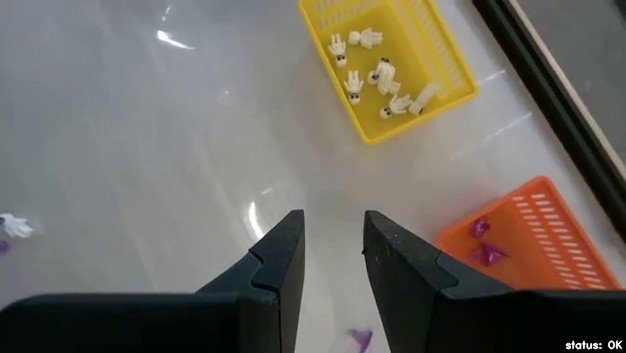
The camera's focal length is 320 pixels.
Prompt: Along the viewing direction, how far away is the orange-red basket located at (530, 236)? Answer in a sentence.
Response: The depth of the orange-red basket located at (530, 236) is 0.314 m.

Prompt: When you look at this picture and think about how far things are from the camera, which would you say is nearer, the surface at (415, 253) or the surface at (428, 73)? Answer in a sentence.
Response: Between the surface at (415, 253) and the surface at (428, 73), the one that comes first in depth is the surface at (415, 253).

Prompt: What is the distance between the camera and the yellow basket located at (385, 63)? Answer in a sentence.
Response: The yellow basket located at (385, 63) appears at a camera distance of 0.319 m.

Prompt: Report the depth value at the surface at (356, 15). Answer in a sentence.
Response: Seen from the camera, the surface at (356, 15) lies at a depth of 0.330 m.

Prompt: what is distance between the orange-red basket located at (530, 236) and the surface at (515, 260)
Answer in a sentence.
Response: A straight line from the orange-red basket located at (530, 236) to the surface at (515, 260) would be 0.028 m long.

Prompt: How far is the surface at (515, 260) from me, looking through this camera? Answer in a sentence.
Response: The z-distance from the camera to the surface at (515, 260) is 0.314 m.

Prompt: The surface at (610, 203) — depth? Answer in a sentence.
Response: In this image, the depth of the surface at (610, 203) is roughly 0.310 m.

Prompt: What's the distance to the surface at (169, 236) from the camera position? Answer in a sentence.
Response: The surface at (169, 236) has a depth from the camera of 0.329 m.

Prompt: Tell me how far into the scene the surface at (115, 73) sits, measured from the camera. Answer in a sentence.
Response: The depth of the surface at (115, 73) is 0.347 m.

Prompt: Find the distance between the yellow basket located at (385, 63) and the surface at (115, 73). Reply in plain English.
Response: Straight-line distance, the yellow basket located at (385, 63) to the surface at (115, 73): 0.291 m.

